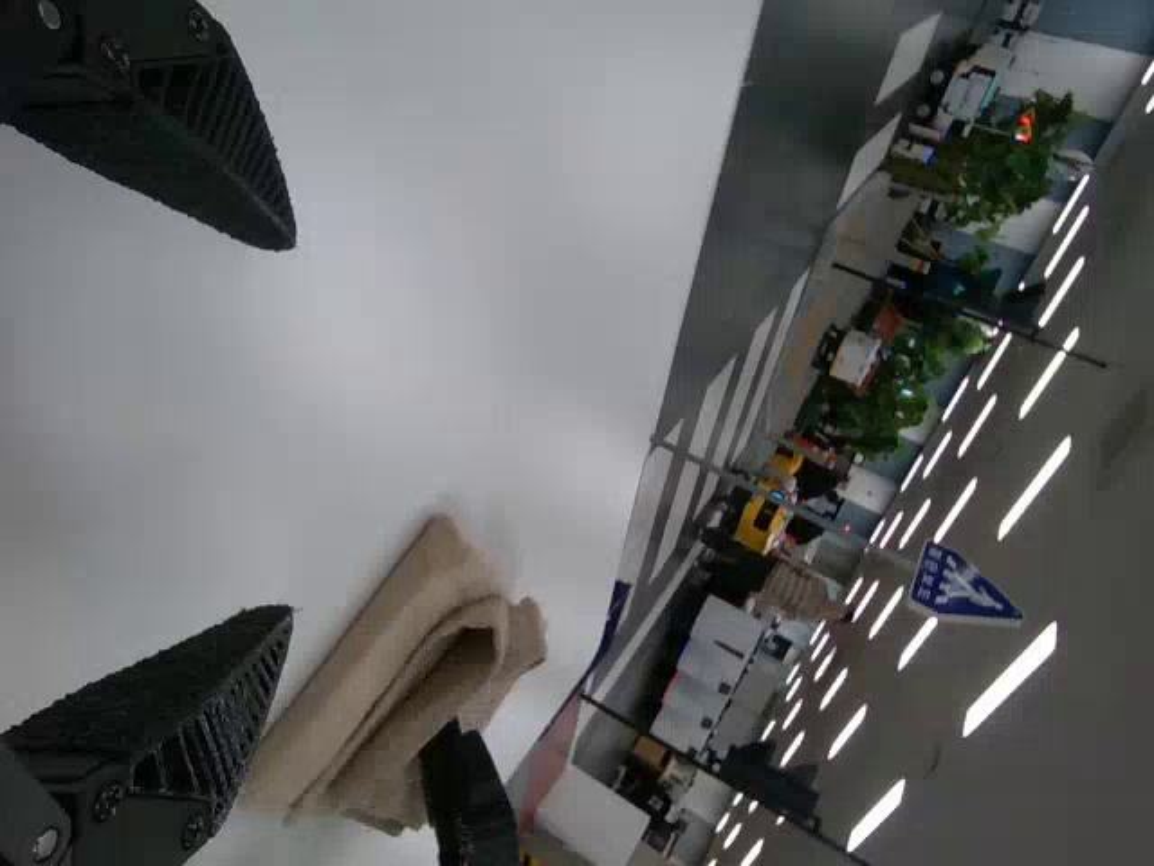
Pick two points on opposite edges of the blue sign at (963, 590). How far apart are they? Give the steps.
Real size ~ 50.3 cm
Edge pixels: (914, 572), (1019, 612)
Apparent size = sqrt((1019 - 914)**2 + (612 - 572)**2) = 112 px
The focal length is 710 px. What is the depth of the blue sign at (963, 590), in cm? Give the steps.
Depth = focal length * real size / apparent size = 710 * 50.3 / 112 = 318.9 cm
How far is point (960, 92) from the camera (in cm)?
764.3
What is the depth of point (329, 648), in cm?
39.4
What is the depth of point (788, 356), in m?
7.130
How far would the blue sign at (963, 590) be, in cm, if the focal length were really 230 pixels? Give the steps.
Depth = focal length * real size / apparent size = 230 * 50.3 / 112 = 103.3 cm
